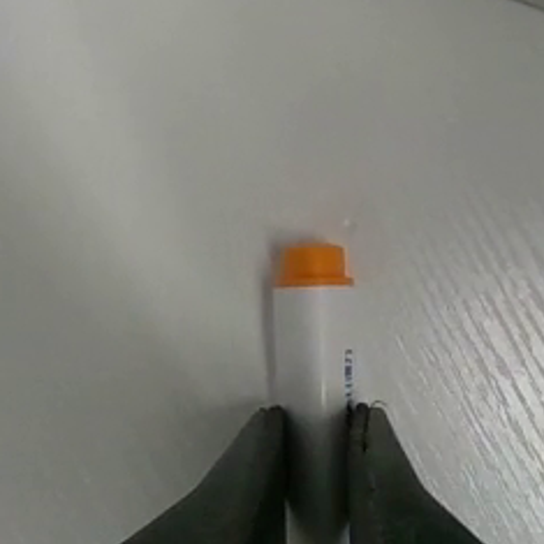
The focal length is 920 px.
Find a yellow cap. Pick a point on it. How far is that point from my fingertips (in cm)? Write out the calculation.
Where the fingertips would meet: pixel (322, 428), depth ~ 14.9 cm
Yellow cap: pixel (315, 262), depth ~ 14.7 cm
Forward = object depth - fingertip depth = 14.7 - 14.9 = -0.2 cm
Right of the fingertips ~ -0.1 cm
Down from the fingertips ~ -2.7 cm
Total distance = sqrt(forward**2 + right**2 + down**2) = sqrt((-0.2)**2 + (-0.1)**2 + (-2.7)**2) = 2.7 cm
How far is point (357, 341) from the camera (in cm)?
15.2
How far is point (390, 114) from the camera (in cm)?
15.2
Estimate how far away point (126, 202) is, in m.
0.147
